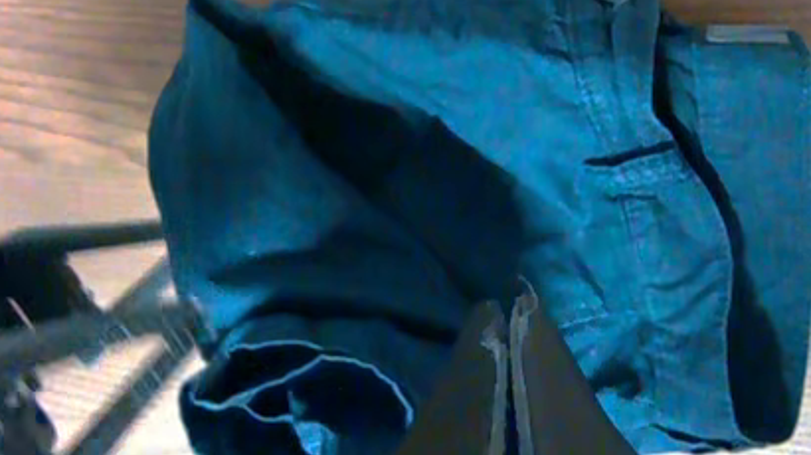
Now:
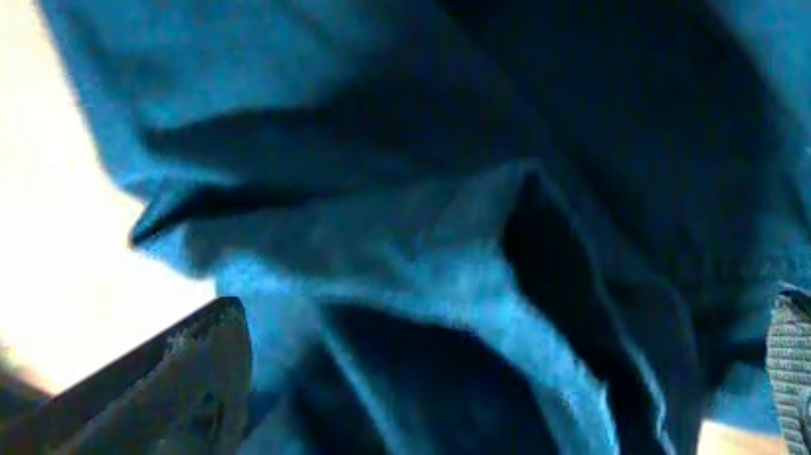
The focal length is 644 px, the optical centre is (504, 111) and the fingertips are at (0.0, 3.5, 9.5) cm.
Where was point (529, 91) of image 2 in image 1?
[418, 226]
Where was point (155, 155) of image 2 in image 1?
[220, 288]
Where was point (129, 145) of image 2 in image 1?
[205, 284]
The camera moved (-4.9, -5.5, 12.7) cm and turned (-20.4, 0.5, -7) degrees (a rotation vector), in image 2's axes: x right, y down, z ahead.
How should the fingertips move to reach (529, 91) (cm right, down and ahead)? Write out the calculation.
Same point in image 1: (418, 226)
Lens distortion: small
Without the rotation = (418, 226) rotated by (20.4, -0.5, 7) degrees = (413, -17)
Disparity in x = 413 - 529 = -116 px
Pixels from centre = 413 - 504 = -91 px
Depth = (focal length * move right - pixels from centre * move ahead) / disparity = (644 * (-4.9) - (-91) * 12.7) / (-116) = (-3155.6 - (-1155.7)) / (-116) = -1999.9 / (-116) = 17.2 cm
Right of the camera = (x - centre x) * depth / focal length = (529 - 504) * 17.2 / 644 = 0.7 cm
Down from the camera = (y - centre y) * depth / focal length = (91 - 111) * 17.2 / 644 = -0.5 cm
Offset = (right, down, depth) - fingertips = (0.7, -0.5, 17.2) - (0.0, 3.5, 9.5) = (0.7, -4.0, 7.7) cm
Would closing now pinch that exact spot? no
